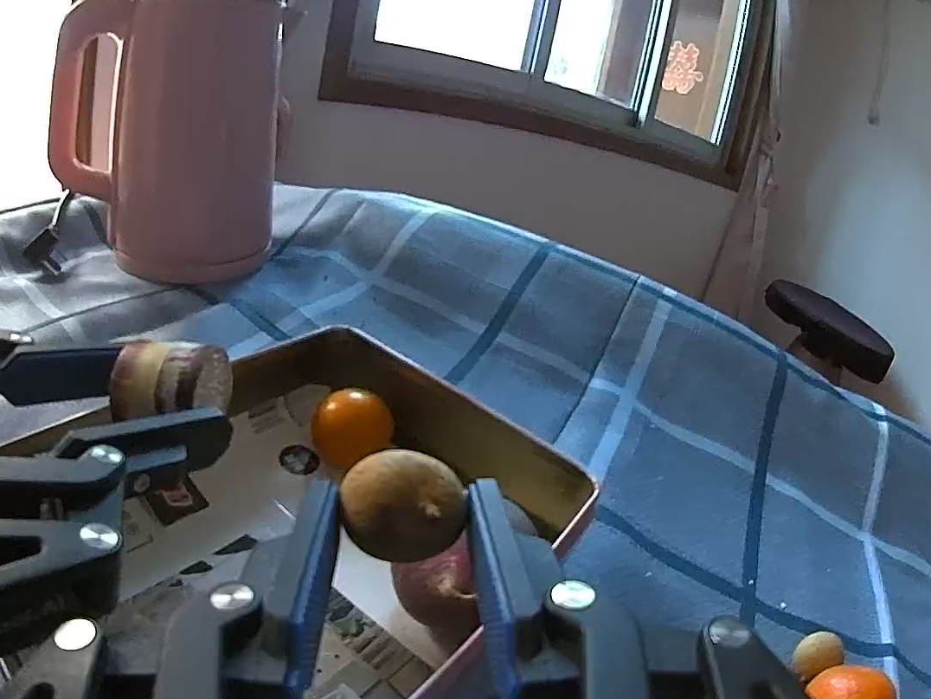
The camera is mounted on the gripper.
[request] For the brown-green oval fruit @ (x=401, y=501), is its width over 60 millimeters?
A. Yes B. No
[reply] B.
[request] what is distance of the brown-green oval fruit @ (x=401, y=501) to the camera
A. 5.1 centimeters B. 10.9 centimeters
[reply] B.
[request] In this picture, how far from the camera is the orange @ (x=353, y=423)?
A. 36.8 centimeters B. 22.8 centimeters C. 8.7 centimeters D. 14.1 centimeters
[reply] B.
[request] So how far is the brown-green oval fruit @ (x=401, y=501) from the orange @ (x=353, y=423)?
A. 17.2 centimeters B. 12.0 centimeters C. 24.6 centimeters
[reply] B.
